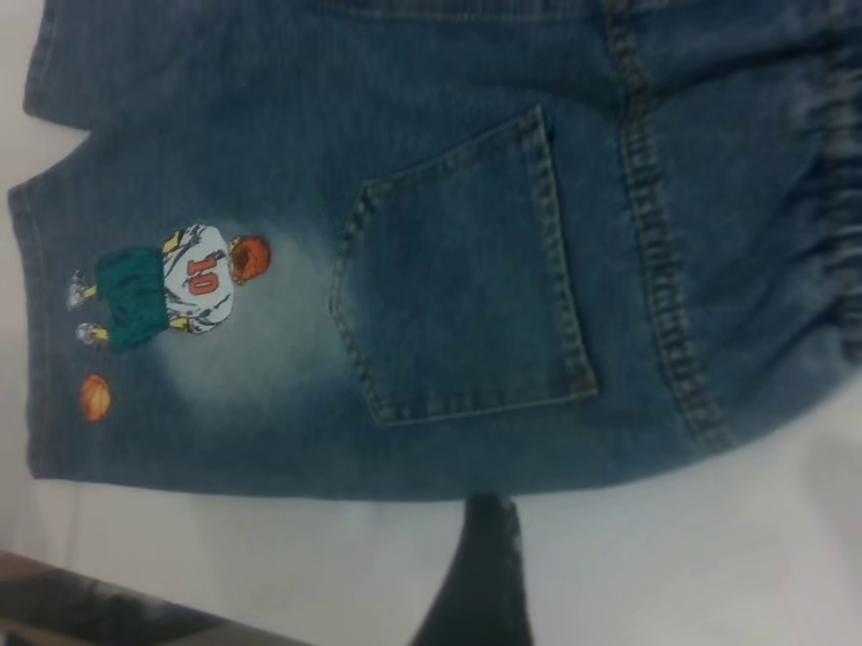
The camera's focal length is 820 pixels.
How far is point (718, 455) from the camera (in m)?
0.288
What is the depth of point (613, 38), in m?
0.306
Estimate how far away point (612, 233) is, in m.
0.298
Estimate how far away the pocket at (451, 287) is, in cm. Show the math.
Physical size: about 11.2 cm
Endpoints: (426, 162), (478, 415)
Apparent size = sqrt((478 - 426)^2 + (415 - 162)^2) = 258 px
Depth = focal length * physical size / apparent size = 820 * 11.2 / 258 = 35.6 cm
